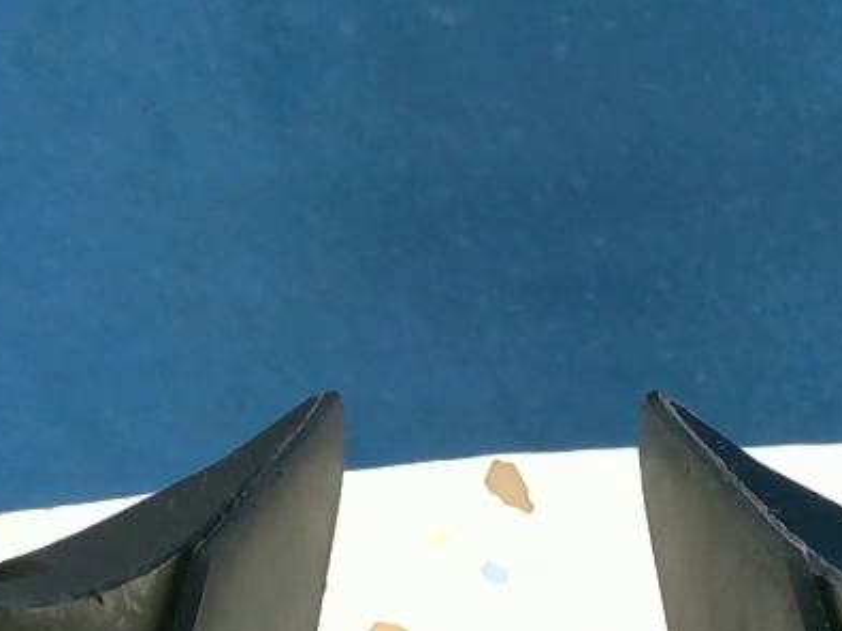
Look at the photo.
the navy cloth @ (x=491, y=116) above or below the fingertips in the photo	above
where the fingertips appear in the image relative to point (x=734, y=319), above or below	below
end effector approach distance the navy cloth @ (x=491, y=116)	7.9 centimeters
